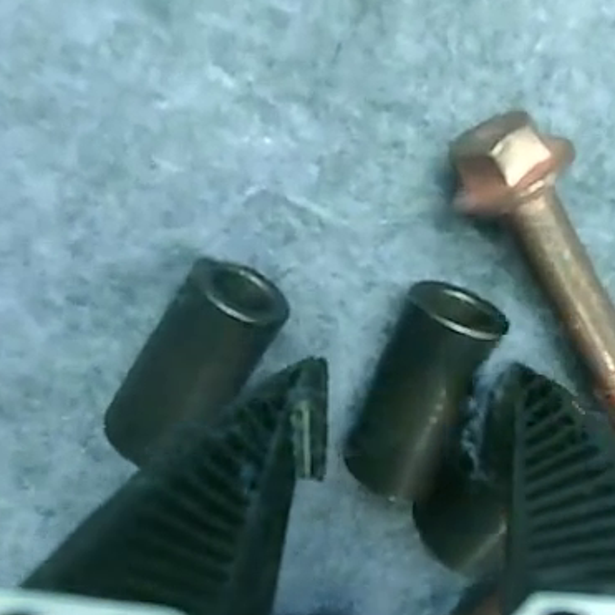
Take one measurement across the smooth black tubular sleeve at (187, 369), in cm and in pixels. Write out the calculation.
Physical span ~ 3.8 cm
Endpoints: (129, 458), (254, 270)
Span in pixels = sqrt((254 - 129)**2 + (458 - 270)**2) = 226 px
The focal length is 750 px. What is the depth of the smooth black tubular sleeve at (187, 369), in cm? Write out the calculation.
Depth = focal length * physical span / span in pixels = 750 * 3.8 / 226 = 12.6 cm
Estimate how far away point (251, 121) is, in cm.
12.4
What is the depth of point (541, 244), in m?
0.117
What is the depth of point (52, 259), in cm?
13.3
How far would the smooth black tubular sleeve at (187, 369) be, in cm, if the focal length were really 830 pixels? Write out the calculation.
Depth = focal length * physical span / span in pixels = 830 * 3.8 / 226 = 14.0 cm
